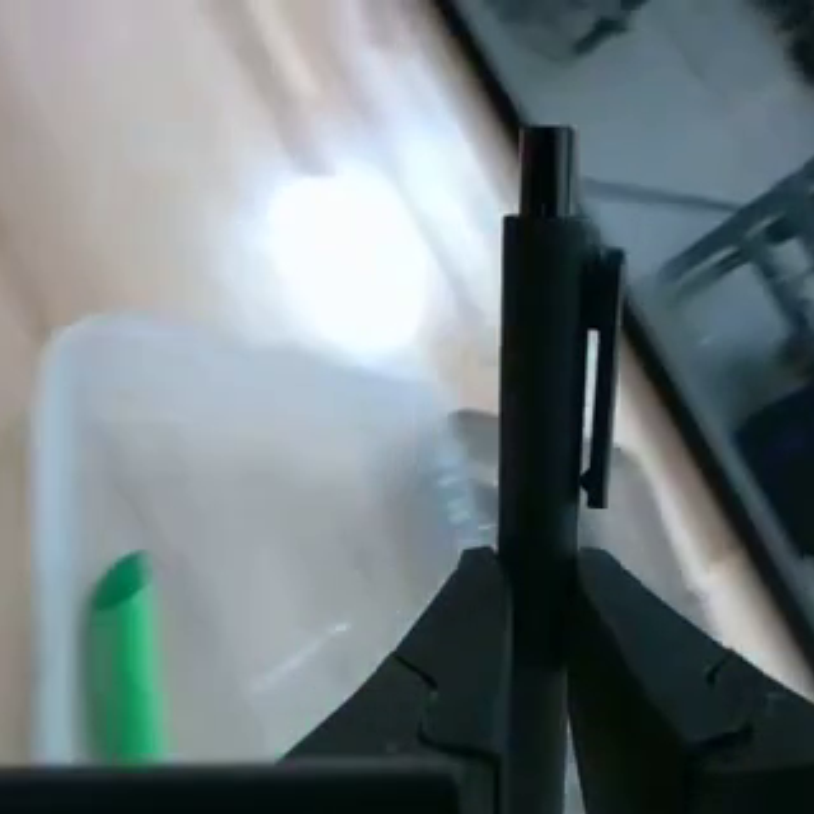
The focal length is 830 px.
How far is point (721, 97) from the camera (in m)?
3.494
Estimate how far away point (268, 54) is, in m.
0.387
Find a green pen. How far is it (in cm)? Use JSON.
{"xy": [125, 662], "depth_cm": 20.1}
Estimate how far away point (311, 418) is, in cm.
30.0
